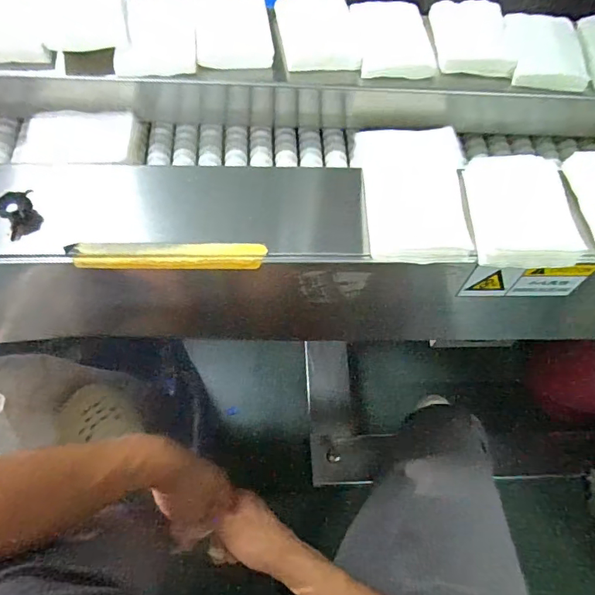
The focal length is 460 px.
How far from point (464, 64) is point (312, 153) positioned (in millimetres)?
172

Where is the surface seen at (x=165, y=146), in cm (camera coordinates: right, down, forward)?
(-14.0, -15.8, 49.6)

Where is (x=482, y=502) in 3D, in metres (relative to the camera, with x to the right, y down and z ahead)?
(0.208, 0.232, 0.513)

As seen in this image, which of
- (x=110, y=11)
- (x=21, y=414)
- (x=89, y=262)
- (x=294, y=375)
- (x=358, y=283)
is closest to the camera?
(x=89, y=262)

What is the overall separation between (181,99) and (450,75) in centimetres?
28.7

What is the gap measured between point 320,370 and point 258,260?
800 mm

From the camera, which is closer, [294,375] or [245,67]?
[245,67]

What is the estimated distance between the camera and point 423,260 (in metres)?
0.357

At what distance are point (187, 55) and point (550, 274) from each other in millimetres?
385

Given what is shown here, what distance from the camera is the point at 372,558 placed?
0.507m

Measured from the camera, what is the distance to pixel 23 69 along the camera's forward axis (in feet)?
1.476

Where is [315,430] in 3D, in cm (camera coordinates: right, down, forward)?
(4.3, 31.3, 107.5)

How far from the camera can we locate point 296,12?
0.493m

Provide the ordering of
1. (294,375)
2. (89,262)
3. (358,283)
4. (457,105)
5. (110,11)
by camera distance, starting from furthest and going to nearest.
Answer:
(294,375)
(457,105)
(110,11)
(358,283)
(89,262)

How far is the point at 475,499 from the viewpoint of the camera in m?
0.512

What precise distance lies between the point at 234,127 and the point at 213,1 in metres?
0.118

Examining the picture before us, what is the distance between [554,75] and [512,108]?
73 mm

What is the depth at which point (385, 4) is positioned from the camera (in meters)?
0.501

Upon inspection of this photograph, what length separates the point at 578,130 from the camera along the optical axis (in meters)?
0.540

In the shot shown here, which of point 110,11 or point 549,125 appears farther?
point 549,125

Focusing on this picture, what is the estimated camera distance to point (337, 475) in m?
1.010

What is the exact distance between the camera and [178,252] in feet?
1.157
